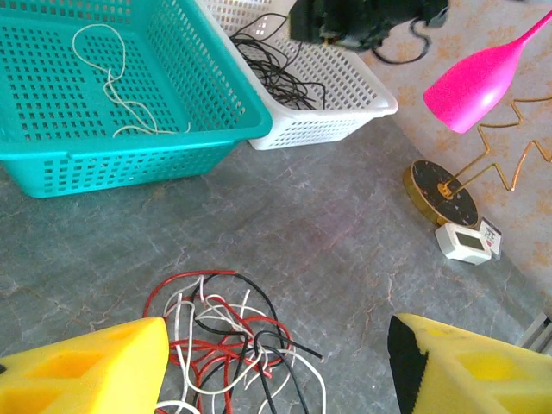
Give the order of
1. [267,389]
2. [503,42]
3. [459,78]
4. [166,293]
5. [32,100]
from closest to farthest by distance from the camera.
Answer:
[267,389], [166,293], [32,100], [459,78], [503,42]

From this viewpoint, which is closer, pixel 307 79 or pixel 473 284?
pixel 473 284

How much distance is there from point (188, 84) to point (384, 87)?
307mm

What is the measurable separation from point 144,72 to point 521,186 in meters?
0.678

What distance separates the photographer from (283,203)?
0.447 metres

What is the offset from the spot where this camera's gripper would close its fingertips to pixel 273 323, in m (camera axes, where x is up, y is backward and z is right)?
(-0.079, -0.241, 0.001)

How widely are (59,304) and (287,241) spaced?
0.241 metres

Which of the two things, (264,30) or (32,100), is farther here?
(264,30)

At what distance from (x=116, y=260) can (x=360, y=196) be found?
14.28 inches

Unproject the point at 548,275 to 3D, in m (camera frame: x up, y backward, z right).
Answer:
(-0.124, -0.613, 0.506)

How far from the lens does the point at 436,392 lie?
0.066m

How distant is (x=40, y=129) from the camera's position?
353 millimetres

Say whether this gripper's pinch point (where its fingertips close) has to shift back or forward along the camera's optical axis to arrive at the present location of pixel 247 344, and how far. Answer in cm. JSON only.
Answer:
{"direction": "forward", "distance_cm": 21.5}

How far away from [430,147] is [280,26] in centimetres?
40.8

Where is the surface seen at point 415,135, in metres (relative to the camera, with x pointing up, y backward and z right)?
(0.163, -0.766, 0.325)

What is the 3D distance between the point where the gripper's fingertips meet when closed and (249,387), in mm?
240

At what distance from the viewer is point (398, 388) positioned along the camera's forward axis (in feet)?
0.286

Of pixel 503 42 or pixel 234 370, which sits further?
pixel 503 42

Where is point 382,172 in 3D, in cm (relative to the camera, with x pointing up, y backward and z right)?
(6.1, -59.6, 19.5)

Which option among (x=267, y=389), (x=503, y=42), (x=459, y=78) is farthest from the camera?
(x=503, y=42)

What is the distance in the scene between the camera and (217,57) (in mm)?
403

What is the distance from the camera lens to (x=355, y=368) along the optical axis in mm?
353

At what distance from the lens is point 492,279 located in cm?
55.2

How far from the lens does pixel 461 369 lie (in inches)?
2.48

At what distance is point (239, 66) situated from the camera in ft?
1.302

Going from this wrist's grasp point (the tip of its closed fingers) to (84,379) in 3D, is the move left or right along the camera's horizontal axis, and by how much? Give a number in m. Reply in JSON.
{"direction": "left", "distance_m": 0.035}

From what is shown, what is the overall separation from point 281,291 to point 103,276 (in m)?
0.177
